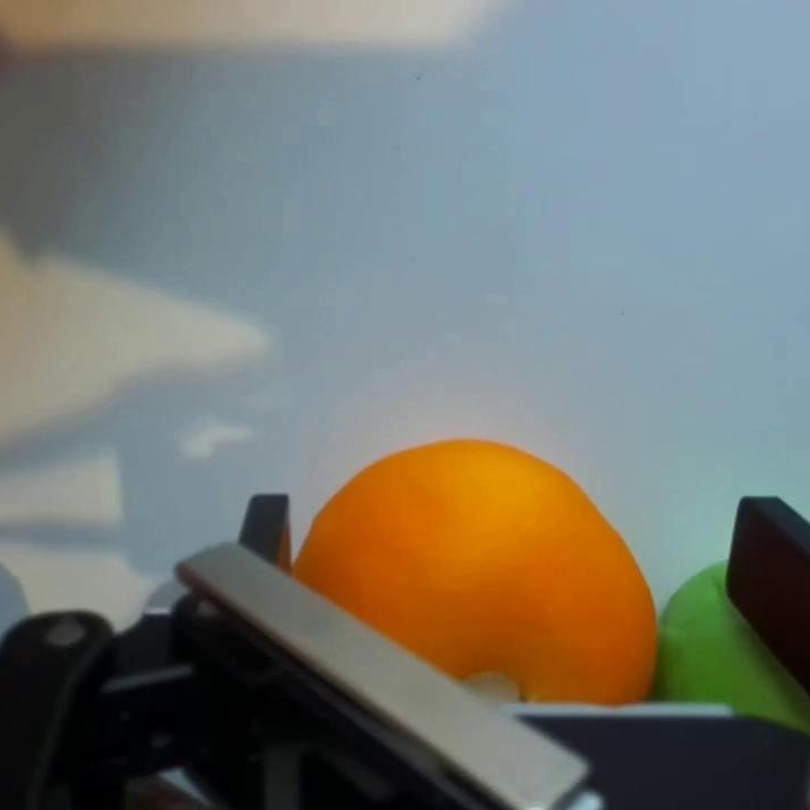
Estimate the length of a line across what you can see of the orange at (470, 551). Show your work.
Real span ≈ 7.8 cm
Edges: (352, 478), (654, 666)
Span in the image = √((654 - 352)² + (666 - 478)²) = 356 px
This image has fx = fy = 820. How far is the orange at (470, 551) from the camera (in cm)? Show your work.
Depth = focal length × real span / span in the image = 820 × 7.8 / 356 = 18.0 cm
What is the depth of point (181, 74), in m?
0.177
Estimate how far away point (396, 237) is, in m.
0.186
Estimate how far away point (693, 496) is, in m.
0.202
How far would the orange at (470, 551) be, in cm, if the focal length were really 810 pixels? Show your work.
Depth = focal length × real span / span in the image = 810 × 7.8 / 356 = 17.7 cm
